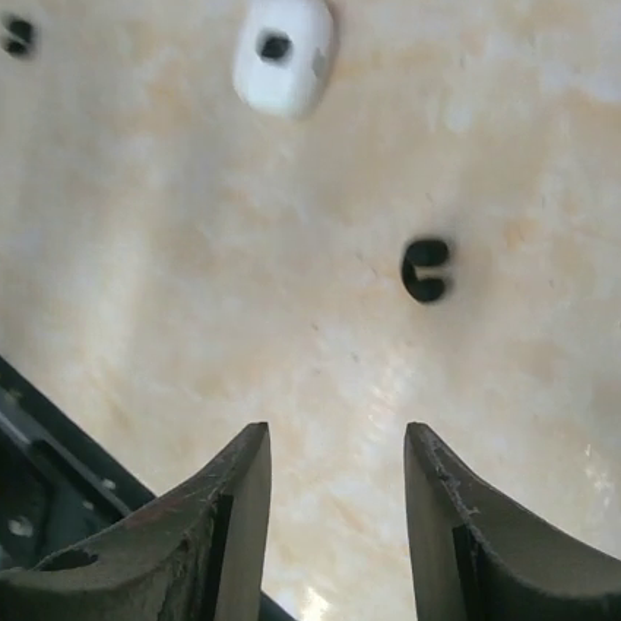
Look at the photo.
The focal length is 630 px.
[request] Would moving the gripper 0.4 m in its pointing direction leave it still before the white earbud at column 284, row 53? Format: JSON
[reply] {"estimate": false}
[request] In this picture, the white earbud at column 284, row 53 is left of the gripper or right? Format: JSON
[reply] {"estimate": "left"}
